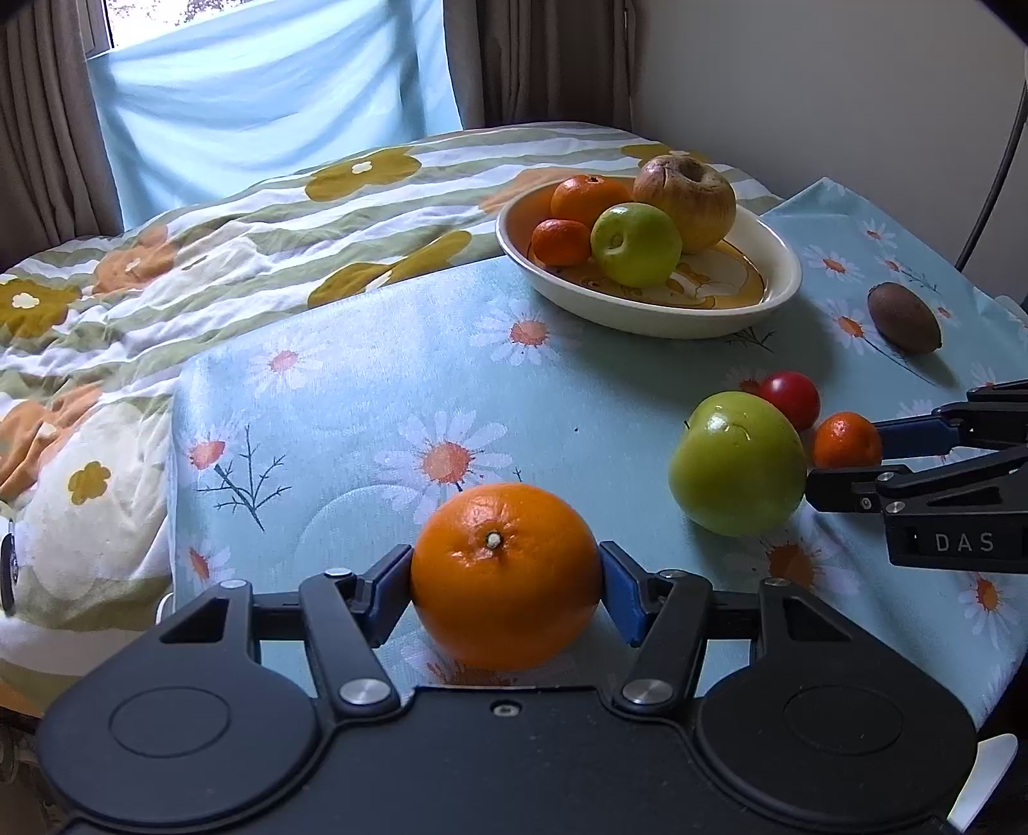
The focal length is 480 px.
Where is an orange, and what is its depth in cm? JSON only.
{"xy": [505, 566], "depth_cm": 12.1}
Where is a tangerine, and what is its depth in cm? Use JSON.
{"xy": [847, 439], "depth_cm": 17.0}
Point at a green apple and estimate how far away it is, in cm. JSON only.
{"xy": [737, 474], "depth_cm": 14.7}
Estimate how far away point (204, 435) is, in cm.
22.3
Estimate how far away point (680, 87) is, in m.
1.007
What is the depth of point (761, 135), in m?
0.870
